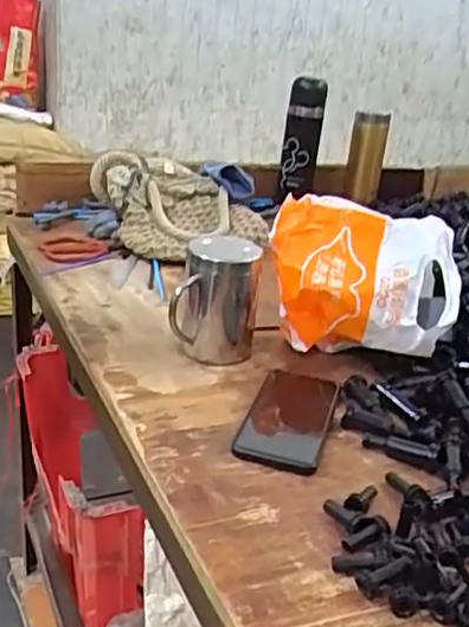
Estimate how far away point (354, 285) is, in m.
0.699
